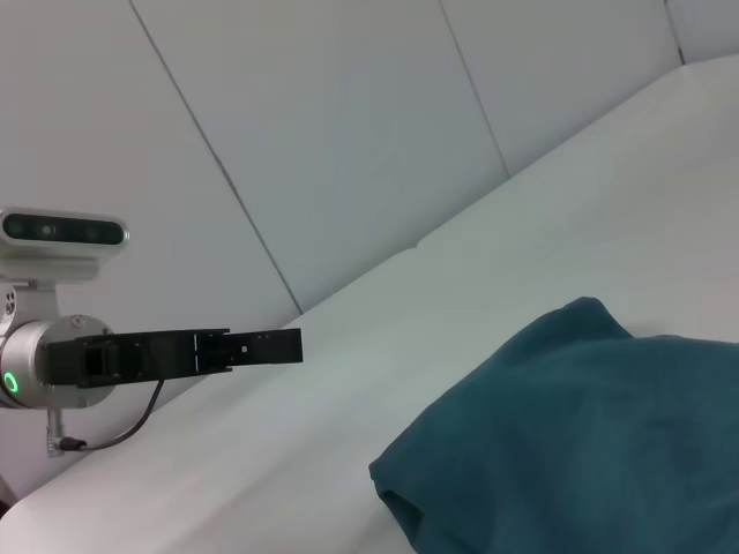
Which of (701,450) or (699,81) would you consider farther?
(699,81)

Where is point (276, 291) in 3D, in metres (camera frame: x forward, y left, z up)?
(0.940, 0.134, -0.015)

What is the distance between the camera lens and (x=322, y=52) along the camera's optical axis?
2.997 ft

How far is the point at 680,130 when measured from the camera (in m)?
0.884

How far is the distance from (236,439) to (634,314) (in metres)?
0.385

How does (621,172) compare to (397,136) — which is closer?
(621,172)

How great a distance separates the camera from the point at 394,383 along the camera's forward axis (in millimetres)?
631

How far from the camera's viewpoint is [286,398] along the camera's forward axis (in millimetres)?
711

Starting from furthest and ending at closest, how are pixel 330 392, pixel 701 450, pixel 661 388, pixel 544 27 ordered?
1. pixel 544 27
2. pixel 330 392
3. pixel 661 388
4. pixel 701 450

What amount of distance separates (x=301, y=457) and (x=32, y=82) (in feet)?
1.674

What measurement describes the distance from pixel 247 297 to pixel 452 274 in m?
0.282

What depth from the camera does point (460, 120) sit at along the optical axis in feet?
3.345

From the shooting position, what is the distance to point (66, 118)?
788 millimetres

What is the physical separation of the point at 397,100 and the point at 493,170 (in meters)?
0.191

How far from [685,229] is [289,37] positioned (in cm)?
53.3

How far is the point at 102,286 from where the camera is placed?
0.837 metres

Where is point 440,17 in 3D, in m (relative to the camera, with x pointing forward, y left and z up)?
(0.978, -0.089, 0.365)

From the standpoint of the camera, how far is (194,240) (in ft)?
2.883

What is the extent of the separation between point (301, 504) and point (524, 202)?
54.5 cm

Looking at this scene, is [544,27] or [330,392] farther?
[544,27]

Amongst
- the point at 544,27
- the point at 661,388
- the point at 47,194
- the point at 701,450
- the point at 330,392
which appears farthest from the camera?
the point at 544,27

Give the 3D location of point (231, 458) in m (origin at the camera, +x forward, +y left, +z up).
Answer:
(0.647, 0.133, -0.164)

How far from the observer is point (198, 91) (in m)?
0.851
